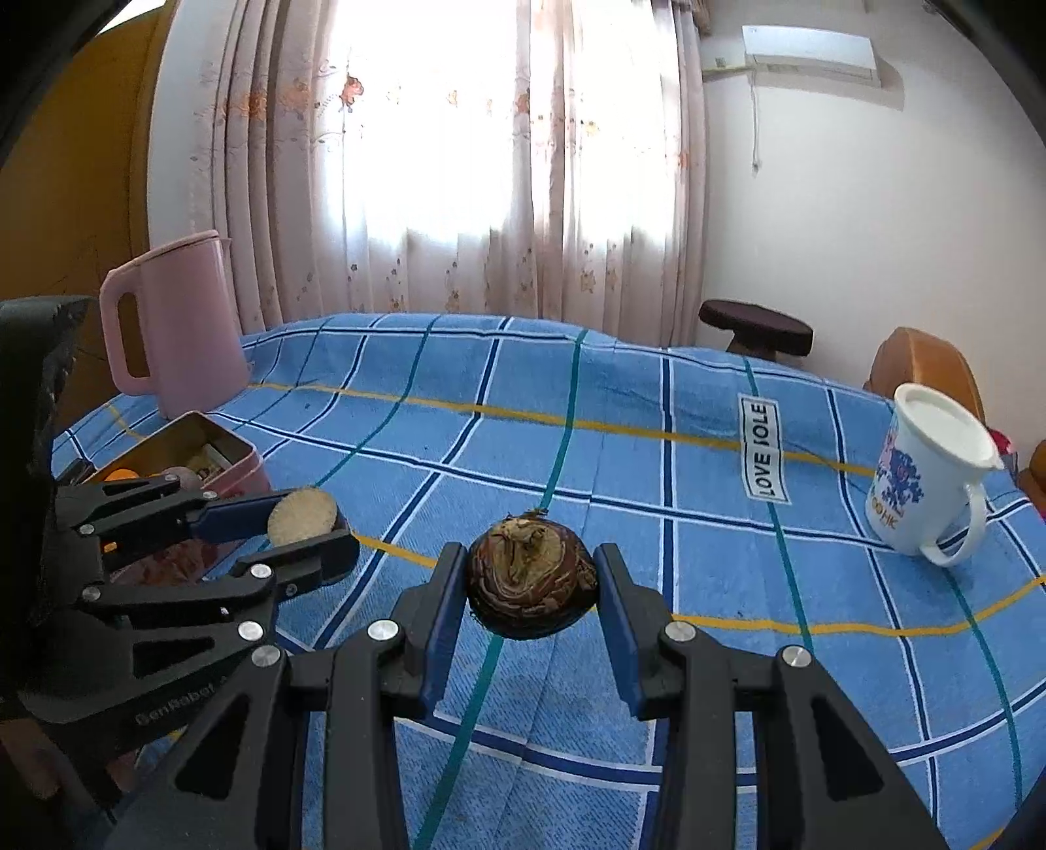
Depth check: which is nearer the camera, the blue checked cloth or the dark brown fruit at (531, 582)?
The dark brown fruit.

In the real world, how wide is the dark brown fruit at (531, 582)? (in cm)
3.6 cm.

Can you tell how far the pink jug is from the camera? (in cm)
33.8 cm.

